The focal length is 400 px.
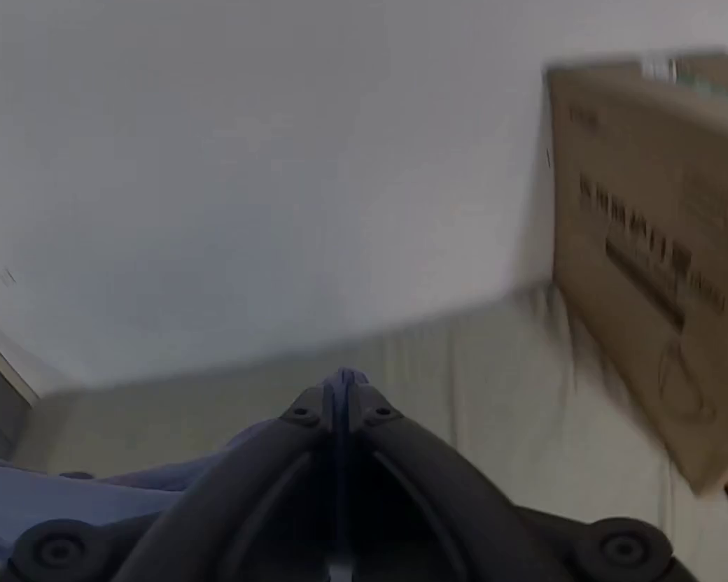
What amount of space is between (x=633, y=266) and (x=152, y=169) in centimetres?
81.7

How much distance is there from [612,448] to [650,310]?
0.223m

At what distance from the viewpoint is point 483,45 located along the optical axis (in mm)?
551

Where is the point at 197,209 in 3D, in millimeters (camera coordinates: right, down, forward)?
(-302, -142, 665)

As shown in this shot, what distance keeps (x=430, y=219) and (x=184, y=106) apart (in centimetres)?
48.7

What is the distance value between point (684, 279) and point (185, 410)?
93.1 centimetres

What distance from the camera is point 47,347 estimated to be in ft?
2.707

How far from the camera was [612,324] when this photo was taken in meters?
0.635

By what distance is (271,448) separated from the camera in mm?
81

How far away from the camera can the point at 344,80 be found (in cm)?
56.6

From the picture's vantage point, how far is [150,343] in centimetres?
84.2

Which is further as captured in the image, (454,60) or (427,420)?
(427,420)

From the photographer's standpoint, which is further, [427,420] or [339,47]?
[427,420]

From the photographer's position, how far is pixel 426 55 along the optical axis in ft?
1.821

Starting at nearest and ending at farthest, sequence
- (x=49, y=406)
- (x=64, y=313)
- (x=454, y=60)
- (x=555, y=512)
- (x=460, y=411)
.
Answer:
(x=555, y=512) → (x=454, y=60) → (x=460, y=411) → (x=64, y=313) → (x=49, y=406)

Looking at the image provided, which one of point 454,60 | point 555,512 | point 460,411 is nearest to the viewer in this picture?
point 555,512

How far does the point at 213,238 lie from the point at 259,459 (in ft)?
2.273

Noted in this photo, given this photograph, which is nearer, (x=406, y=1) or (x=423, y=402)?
(x=406, y=1)

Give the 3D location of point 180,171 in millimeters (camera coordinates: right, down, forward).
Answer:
(-318, -201, 617)

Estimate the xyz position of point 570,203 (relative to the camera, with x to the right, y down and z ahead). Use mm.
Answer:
(396, -153, 684)

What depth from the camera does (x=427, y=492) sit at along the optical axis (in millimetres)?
69

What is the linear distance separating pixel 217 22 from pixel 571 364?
0.842 meters

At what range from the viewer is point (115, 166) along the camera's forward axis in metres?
0.592
